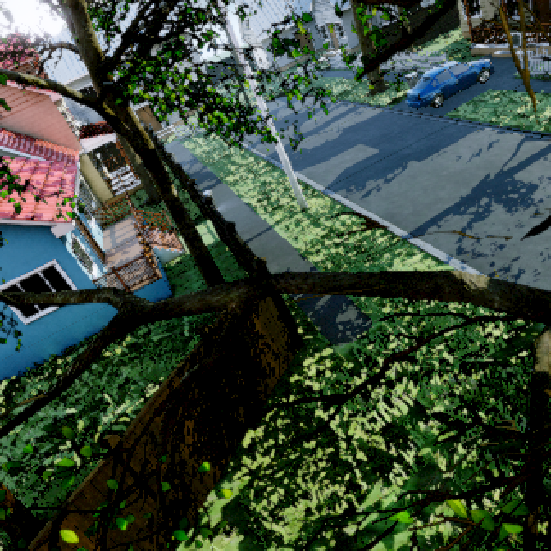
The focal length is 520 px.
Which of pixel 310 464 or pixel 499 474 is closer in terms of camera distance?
pixel 499 474

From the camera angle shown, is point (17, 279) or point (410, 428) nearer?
point (410, 428)

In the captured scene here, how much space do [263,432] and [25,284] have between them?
10494 millimetres

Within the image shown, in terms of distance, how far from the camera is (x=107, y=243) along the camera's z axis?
83.9 ft

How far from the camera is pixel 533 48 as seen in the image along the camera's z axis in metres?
27.1

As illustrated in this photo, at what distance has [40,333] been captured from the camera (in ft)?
61.4

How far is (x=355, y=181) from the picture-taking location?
74.6 feet

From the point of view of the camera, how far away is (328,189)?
2327 centimetres

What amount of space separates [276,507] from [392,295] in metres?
6.74

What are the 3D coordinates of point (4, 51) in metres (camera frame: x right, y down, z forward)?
(-12.86, -10.49, 30.04)

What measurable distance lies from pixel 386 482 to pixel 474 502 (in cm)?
164

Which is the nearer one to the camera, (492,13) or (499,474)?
(499,474)

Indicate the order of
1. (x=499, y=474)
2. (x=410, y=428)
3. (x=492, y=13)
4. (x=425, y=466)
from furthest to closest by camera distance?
(x=492, y=13) > (x=410, y=428) > (x=425, y=466) > (x=499, y=474)

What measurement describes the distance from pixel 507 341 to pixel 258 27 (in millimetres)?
50378

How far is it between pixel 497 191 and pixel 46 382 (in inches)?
616

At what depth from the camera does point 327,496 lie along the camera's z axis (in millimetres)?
8796

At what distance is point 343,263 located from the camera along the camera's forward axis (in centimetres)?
1661

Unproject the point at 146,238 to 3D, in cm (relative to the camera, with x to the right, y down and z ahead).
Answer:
(-526, -135, 2384)

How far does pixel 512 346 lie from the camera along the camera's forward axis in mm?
10474

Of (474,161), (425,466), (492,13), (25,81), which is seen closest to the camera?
(425,466)

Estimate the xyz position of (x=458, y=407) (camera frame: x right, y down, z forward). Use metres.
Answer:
(3.57, 2.56, 9.57)

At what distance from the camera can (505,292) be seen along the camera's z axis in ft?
12.5

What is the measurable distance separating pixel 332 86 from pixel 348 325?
3127 cm
